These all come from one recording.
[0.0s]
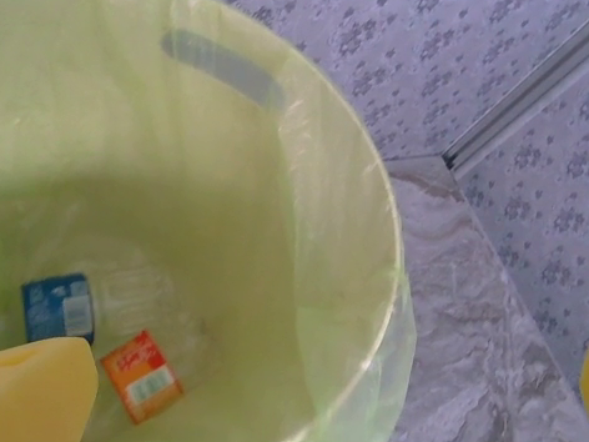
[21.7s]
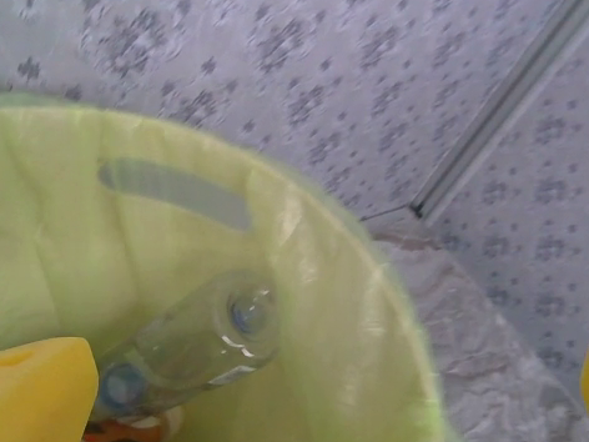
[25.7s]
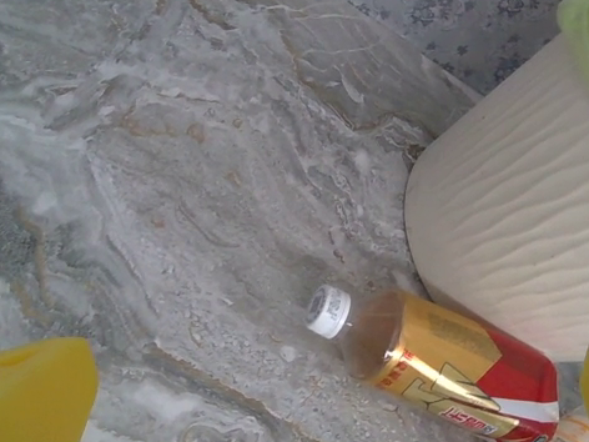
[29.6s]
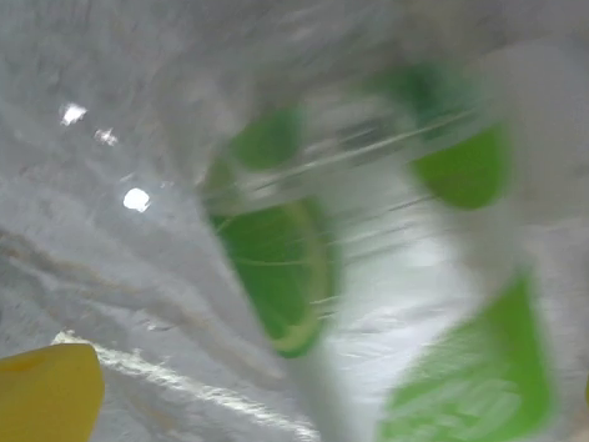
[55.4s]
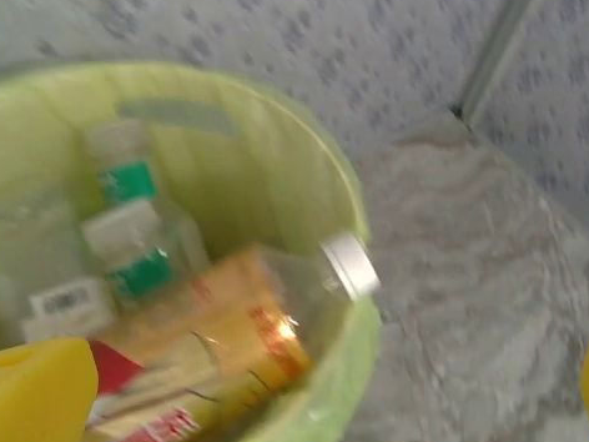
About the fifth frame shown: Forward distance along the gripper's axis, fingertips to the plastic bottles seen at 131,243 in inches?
about 6.2 in
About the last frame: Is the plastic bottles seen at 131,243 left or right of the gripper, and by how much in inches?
4.5 in left
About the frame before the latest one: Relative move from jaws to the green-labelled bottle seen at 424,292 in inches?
0.7 in right; 0.5 in up; 0.3 in forward
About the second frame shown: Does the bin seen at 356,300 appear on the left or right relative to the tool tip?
right
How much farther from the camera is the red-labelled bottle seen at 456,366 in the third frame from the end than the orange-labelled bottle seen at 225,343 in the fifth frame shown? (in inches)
3.8 in
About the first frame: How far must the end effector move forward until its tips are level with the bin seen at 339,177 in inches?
about 8.2 in
